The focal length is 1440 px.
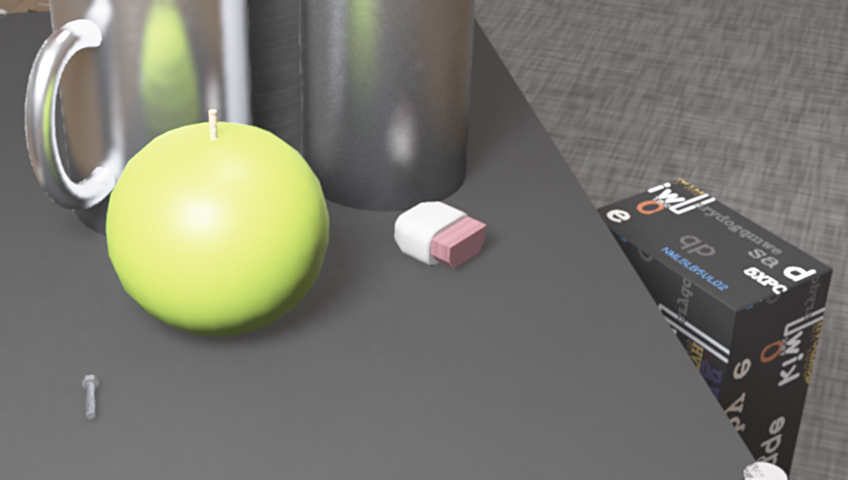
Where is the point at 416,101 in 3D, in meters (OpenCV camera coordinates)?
(-0.003, -0.054, 0.568)

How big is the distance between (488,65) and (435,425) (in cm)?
28.4

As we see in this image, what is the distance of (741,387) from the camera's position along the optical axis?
0.640 meters

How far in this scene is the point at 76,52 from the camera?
531 millimetres

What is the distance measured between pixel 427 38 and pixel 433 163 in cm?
5.6

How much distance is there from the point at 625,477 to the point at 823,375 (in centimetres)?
43.6

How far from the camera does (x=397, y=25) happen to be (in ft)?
1.801

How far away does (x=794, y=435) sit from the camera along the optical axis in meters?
0.688

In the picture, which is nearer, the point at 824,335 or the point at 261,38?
the point at 261,38

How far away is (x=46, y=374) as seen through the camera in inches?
19.38

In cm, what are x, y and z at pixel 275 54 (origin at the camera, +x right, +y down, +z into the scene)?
(-6.4, -7.9, 61.8)

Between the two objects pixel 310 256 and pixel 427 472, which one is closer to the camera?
pixel 427 472

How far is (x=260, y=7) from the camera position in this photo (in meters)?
0.604

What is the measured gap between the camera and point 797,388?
670mm

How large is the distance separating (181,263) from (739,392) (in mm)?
283

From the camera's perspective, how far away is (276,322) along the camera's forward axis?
522mm

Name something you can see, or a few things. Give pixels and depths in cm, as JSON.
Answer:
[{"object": "mug", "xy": [130, 87], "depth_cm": 53.0}]

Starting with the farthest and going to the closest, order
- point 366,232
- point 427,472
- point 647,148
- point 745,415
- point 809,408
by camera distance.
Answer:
point 647,148
point 809,408
point 745,415
point 366,232
point 427,472
